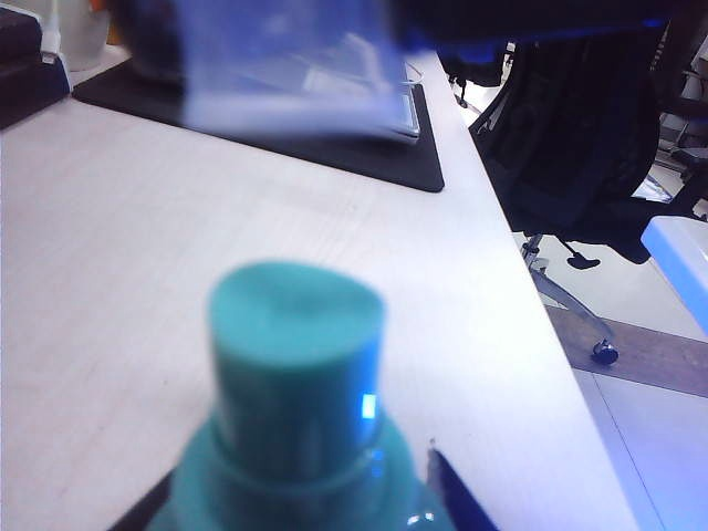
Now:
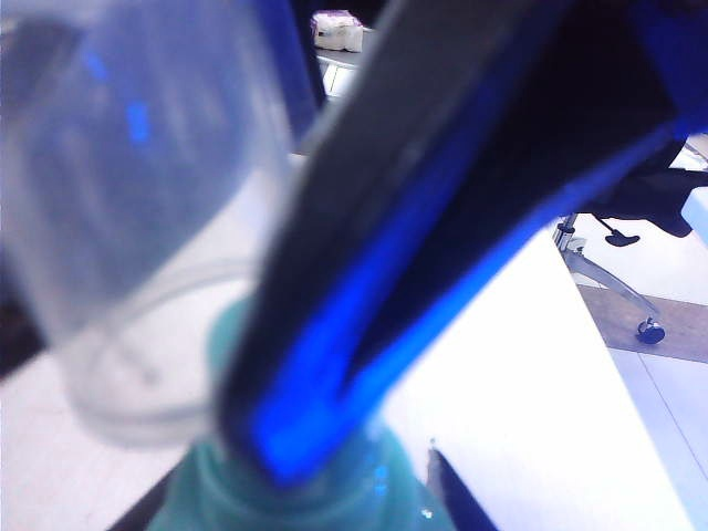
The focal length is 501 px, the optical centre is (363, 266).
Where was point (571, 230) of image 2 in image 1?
[535, 250]
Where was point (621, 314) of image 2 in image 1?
[577, 334]
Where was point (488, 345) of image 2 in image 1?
[460, 347]
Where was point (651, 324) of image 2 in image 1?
[605, 346]
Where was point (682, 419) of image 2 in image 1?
[630, 439]
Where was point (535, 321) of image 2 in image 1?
[505, 327]
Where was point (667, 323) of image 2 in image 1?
[621, 346]
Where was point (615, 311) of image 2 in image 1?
[572, 331]
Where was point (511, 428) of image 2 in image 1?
[479, 426]
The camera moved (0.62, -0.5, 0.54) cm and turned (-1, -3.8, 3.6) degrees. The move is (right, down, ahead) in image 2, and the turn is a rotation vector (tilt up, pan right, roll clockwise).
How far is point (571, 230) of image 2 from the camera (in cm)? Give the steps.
Match in image 1: (535, 250)
Lens distortion: small
With the camera's turn undone = (535, 250) rotated by (1, 3.8, -3.6) degrees = (572, 229)
Disparity in x = 572 - 571 = 1 px, too small to triangulate
Estimated depth: about 131.6 cm
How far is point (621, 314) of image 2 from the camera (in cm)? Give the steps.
Match in image 1: (577, 334)
Lens distortion: small
With the camera's turn undone = (577, 334) rotated by (1, 3.8, -3.6) degrees = (621, 312)
Disparity in y = 312 - 314 = -2 px, too small to triangulate
Estimated depth: about 132.5 cm
